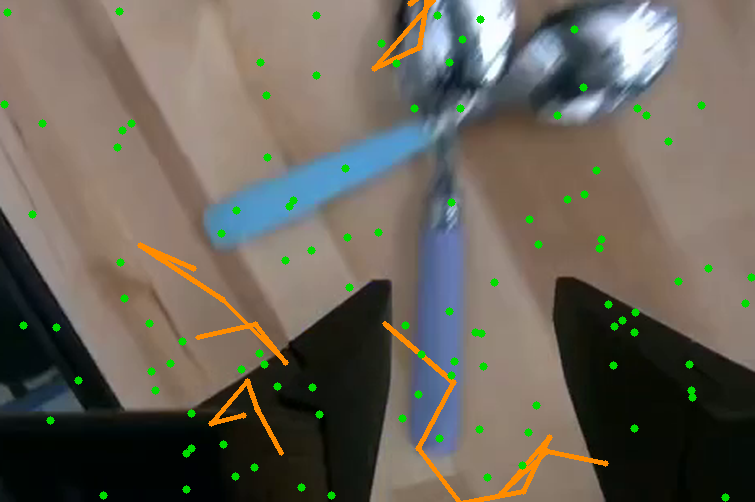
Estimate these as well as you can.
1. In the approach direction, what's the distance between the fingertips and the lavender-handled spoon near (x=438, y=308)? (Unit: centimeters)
5.0 cm
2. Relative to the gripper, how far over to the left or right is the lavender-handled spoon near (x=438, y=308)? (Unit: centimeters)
left 0.7 cm
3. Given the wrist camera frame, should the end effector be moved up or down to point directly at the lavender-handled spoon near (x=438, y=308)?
down
